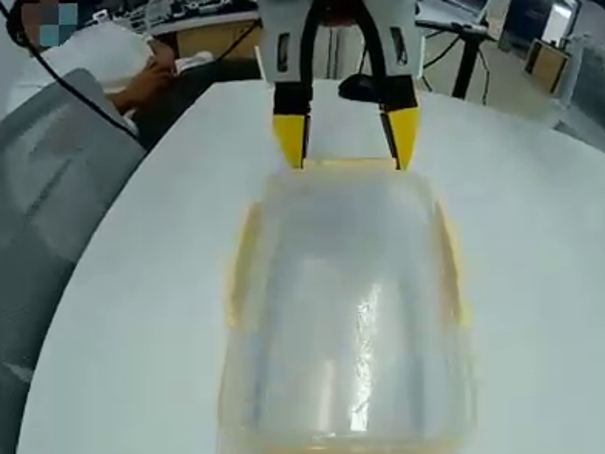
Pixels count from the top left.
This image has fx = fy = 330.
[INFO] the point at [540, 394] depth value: 16.5 cm
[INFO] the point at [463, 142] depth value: 40.6 cm
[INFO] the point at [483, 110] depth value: 50.9 cm
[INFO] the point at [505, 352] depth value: 19.3 cm
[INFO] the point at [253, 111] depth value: 45.9 cm
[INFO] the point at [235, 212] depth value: 30.2 cm
